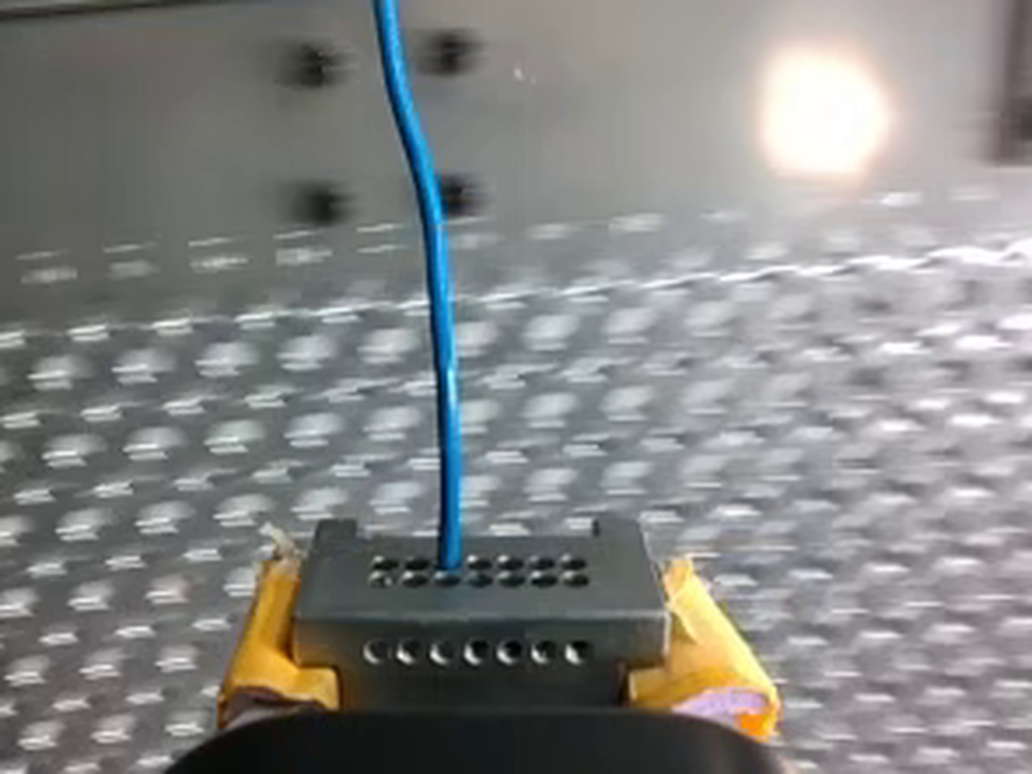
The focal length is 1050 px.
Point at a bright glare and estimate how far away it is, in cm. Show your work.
Location: (827, 113)
Endpoints: (764, 113), (890, 113)
Size in pixels = 890 − 764 = 126 px
True size ≈ 2.9 cm
Distance from the camera = focal length × true size / size in pixels = 1050 × 2.9 / 126 = 24.2 cm
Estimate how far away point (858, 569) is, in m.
0.283
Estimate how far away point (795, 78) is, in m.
0.241
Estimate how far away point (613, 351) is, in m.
0.261
